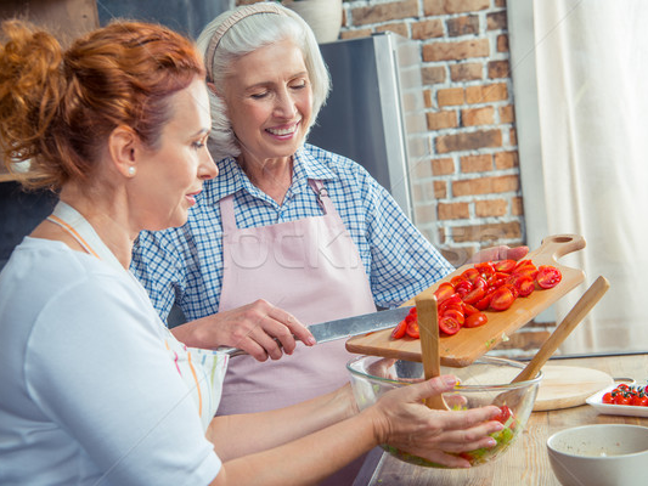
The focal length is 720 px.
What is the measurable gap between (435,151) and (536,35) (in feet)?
1.43

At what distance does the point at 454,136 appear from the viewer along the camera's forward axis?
2155 millimetres

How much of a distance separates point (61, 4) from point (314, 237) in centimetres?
130

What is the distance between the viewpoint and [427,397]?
2.30 ft

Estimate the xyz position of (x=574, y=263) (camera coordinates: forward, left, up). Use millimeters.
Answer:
(2167, -764, -61)

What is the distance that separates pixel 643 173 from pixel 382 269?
1222 millimetres

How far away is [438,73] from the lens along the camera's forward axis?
2136 millimetres

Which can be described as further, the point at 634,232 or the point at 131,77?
the point at 634,232

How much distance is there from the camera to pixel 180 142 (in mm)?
743

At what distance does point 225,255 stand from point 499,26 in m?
1.34

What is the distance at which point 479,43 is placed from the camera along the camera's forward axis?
211 centimetres

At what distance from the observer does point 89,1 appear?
203cm

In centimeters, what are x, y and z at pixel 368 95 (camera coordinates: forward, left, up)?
(181, -11, 37)

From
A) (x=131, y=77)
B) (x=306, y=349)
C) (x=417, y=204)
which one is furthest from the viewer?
(x=417, y=204)

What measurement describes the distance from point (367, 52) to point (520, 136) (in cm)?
61

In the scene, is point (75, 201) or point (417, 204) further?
point (417, 204)

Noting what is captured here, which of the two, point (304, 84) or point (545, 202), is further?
point (545, 202)

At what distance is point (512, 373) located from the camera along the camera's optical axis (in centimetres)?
83

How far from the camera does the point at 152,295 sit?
1114mm

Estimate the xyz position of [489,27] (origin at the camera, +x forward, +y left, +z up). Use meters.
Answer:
(2.10, -0.49, 0.64)

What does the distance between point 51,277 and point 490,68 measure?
69.0 inches

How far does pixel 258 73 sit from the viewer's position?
3.69 feet

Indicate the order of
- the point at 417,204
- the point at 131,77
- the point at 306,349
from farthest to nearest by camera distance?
the point at 417,204
the point at 306,349
the point at 131,77
